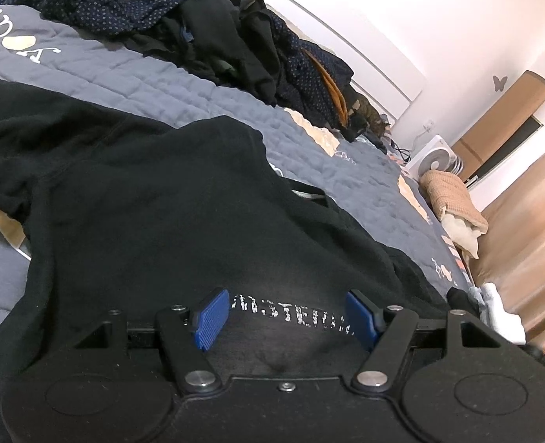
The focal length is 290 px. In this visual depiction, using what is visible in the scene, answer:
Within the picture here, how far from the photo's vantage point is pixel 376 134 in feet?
4.323

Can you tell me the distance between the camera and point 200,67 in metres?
0.528

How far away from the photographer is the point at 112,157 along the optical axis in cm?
23.1

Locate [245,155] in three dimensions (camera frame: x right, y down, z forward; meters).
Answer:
(-0.036, -0.086, 0.377)

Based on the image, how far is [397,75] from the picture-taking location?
1533mm

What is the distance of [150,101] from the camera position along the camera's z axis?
36.9cm

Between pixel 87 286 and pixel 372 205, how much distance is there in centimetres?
60.9

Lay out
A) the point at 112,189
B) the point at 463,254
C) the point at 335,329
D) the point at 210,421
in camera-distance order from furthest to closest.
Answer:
the point at 463,254, the point at 335,329, the point at 112,189, the point at 210,421

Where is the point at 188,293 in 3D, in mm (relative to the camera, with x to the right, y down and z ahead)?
(-64, 54, 212)

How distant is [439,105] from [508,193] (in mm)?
772

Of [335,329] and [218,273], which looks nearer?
[218,273]

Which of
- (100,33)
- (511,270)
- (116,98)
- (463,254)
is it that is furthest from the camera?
(463,254)

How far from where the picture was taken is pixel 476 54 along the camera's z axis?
1.422m

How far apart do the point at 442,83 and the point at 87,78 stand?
2.022m

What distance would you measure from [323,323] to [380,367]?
0.220 metres

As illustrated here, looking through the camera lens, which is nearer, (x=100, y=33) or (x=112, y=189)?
(x=112, y=189)

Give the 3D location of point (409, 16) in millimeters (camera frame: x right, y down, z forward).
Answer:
(804, -1238, 1296)

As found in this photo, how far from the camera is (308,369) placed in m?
0.230

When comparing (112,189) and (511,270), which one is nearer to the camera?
(112,189)

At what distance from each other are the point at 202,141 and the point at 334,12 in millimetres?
1481

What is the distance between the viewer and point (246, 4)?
0.579 m

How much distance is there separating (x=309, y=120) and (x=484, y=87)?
1773 millimetres

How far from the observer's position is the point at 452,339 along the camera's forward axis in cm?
7.0
